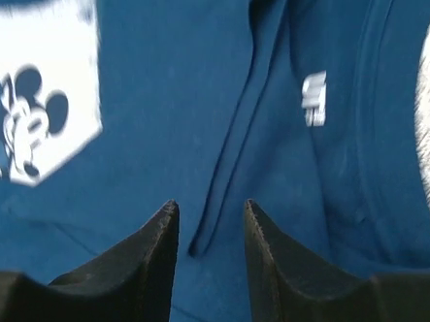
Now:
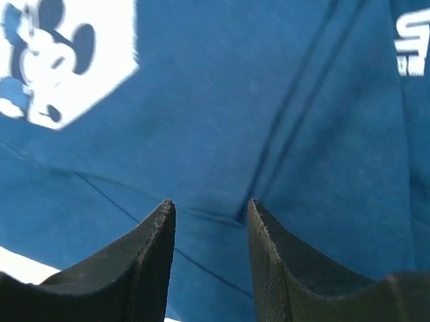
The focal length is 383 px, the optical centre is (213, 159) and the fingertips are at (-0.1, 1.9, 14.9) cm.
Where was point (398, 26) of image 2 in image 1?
[302, 87]
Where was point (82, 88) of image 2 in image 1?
[55, 147]
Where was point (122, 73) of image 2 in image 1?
[88, 132]
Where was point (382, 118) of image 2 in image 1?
[299, 160]
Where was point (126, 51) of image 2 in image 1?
[91, 114]
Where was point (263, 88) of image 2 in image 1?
[204, 141]
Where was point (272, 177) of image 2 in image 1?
[217, 214]
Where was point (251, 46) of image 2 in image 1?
[192, 106]
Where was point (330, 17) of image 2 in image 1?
[248, 82]
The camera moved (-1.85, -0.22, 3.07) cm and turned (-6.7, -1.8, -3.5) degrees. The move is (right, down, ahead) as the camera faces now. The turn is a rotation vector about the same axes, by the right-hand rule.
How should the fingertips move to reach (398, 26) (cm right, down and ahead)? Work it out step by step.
Same point in image 1: (302, 87)
Lens distortion: small
Corrected for the turn = (302, 87) rotated by (6.7, 1.8, 3.5) degrees = (323, 45)
Disparity in x = 323 − 398 = -75 px
Pixels from centre = 323 − 213 = 110 px
Depth = (focal length × move right − pixels from centre × move ahead) ÷ disparity = (383 × (-1.85) − 110 × 3.07) ÷ (-75) = (-708.55 − 337.7) ÷ (-75) = -1046.25 ÷ (-75) = 13.9 cm
Right of the camera = (x − centre x) × depth ÷ focal length = (398 − 213) × 13.9 ÷ 383 = 6.7 cm
Down from the camera = (y − centre y) × depth ÷ focal length = (26 − 159) × 13.9 ÷ 383 = -4.8 cm
Offset = (right, down, depth) − fingertips = (6.7, -4.8, 13.9) − (-0.1, 1.9, 14.9) = (6.8, -6.7, -1.0) cm
Would closing now pinch that exact spot? no
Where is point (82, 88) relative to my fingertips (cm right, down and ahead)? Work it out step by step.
Same point in image 1: (55, 147)
Lens distortion: small
Corrected for the turn = (55, 147) rotated by (6.7, 1.8, 3.5) degrees = (70, 93)
Disparity in x = 70 − 82 = -12 px
Pixels from centre = 70 − 213 = -143 px
Depth = (focal length × move right − pixels from centre × move ahead) ÷ disparity = (383 × (-1.85) − (-143) × 3.07) ÷ (-12) = (-708.55 − (-439.01)) ÷ (-12) = -269.54 ÷ (-12) = 22.5 cm
Right of the camera = (x − centre x) × depth ÷ focal length = (82 − 213) × 22.5 ÷ 383 = -7.7 cm
Down from the camera = (y − centre y) × depth ÷ focal length = (88 − 159) × 22.5 ÷ 383 = -4.2 cm
Offset = (right, down, depth) − fingertips = (-7.7, -4.2, 22.5) − (-0.1, 1.9, 14.9) = (-7.6, -6.1, 7.6) cm
Would closing now pinch that exact spot? no
